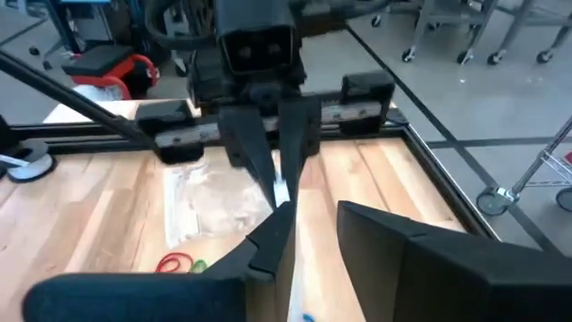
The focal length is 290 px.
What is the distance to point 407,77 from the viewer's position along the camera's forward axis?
2590mm

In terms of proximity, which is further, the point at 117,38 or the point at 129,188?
the point at 117,38

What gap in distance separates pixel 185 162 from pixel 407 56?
10.345 ft

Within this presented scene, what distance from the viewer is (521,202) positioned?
1446 millimetres

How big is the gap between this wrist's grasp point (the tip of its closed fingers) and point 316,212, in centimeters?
33.2

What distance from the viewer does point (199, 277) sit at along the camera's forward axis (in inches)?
1.36

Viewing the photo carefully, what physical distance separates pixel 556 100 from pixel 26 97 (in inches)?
160.06

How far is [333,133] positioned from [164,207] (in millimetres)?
325

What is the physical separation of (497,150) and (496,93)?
3.038 feet

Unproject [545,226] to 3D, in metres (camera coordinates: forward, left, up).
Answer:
(1.337, -1.210, -0.296)

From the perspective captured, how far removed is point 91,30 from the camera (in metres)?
2.07

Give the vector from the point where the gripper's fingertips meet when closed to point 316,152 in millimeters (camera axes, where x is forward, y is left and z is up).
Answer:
(116, -13, 27)

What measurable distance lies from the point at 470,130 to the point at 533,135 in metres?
0.42

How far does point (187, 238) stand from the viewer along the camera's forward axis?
391 millimetres

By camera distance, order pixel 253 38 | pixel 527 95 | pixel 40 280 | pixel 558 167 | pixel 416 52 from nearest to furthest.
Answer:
pixel 253 38 < pixel 40 280 < pixel 558 167 < pixel 527 95 < pixel 416 52

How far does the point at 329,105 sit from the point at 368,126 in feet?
0.15

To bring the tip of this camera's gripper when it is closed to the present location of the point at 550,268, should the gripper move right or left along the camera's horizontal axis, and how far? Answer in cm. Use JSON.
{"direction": "right", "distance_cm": 2.9}

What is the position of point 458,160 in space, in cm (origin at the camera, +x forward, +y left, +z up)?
(170.4, -102.2, 1.6)

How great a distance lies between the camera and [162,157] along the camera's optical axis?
22.0cm

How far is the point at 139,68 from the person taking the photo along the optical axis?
188.3 centimetres

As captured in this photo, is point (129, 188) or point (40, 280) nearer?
point (40, 280)

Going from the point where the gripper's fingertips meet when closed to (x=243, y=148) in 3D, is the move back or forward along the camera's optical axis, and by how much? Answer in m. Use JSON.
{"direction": "forward", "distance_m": 0.081}

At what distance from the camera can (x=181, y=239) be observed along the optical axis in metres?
0.39

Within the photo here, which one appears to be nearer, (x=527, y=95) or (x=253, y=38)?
(x=253, y=38)

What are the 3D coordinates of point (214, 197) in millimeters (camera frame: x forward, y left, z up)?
(448, 112, -53)

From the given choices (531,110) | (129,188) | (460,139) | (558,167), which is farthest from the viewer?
(531,110)

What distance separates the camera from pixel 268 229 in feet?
0.26
